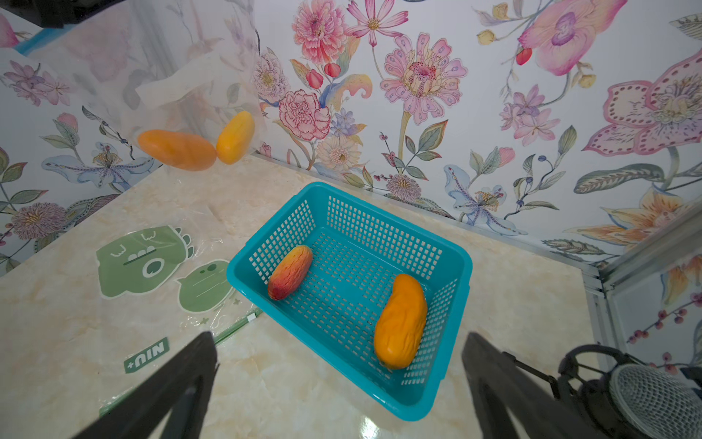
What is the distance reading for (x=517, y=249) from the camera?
0.552 m

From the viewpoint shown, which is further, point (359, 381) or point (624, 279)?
point (624, 279)

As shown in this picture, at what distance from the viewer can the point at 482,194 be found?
0.552 meters

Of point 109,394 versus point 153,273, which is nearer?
point 109,394

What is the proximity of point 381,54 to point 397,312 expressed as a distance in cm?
43.2

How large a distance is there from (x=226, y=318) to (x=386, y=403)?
32.3cm

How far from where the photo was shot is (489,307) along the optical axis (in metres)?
0.470

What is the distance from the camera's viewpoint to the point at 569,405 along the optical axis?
25.7 centimetres

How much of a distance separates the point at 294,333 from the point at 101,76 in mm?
749

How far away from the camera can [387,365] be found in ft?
1.235

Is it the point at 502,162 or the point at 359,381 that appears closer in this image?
the point at 359,381

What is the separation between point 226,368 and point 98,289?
13.18 inches

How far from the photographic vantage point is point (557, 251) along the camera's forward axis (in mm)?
564

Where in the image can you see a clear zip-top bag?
[182, 87]

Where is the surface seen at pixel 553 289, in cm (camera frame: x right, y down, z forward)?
(42.0, 14.8, 49.0)

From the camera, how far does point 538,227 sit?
54.7 centimetres

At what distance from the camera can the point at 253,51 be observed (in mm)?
571

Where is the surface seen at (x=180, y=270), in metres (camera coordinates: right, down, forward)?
(-0.350, 0.121, 0.529)
